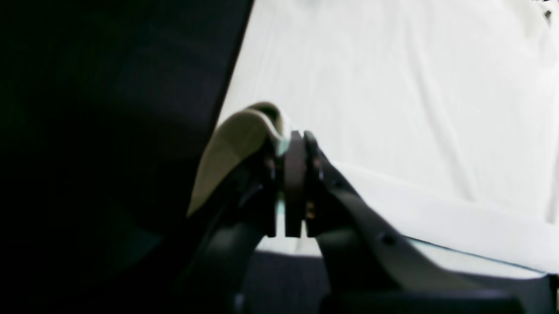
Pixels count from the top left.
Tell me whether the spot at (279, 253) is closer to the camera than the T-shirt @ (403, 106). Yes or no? yes
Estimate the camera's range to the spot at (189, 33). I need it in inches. 6.3 in
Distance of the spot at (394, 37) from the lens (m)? 0.229 m
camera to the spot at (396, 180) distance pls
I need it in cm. 19.4 cm
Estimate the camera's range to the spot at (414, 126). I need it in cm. 21.4 cm
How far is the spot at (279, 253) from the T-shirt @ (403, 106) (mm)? 162 mm
